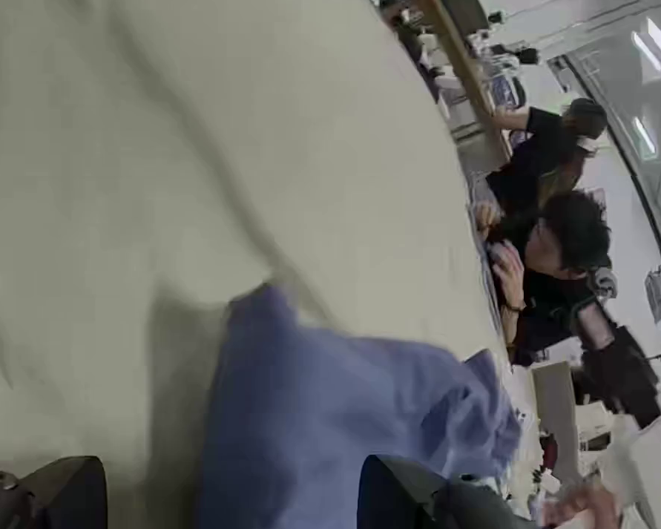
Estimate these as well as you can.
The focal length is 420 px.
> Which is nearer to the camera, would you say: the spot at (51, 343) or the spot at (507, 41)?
The spot at (51, 343).
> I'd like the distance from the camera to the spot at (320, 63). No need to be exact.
Approx. 14 in.
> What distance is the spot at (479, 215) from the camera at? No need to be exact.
Approx. 40 in.
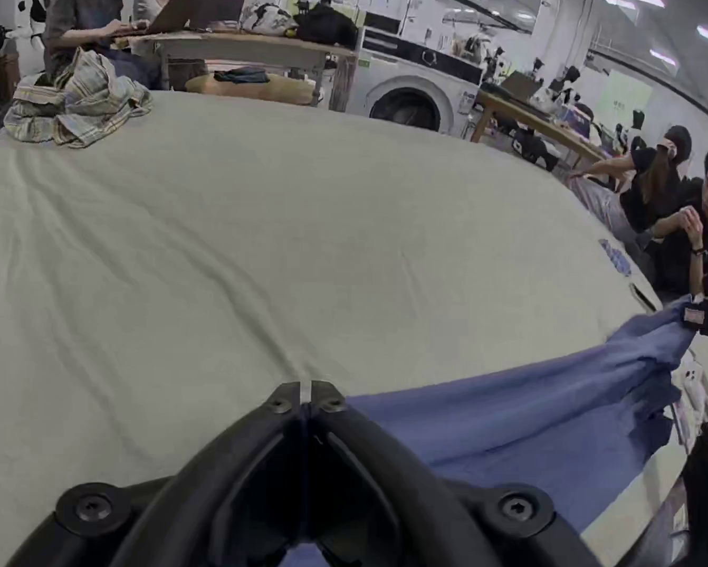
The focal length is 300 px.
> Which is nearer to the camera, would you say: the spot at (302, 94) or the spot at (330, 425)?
The spot at (330, 425).
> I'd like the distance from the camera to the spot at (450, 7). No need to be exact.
Approx. 200 in.
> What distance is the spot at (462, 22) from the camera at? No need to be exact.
Approx. 210 in.
